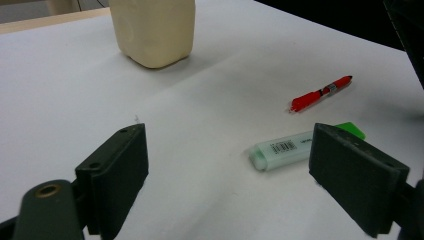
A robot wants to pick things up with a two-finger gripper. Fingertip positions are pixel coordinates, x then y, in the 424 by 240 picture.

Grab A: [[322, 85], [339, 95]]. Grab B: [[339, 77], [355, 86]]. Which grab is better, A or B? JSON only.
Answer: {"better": "A", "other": "off_balance"}

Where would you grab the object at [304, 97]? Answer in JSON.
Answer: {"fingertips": [[314, 87], [334, 100]]}

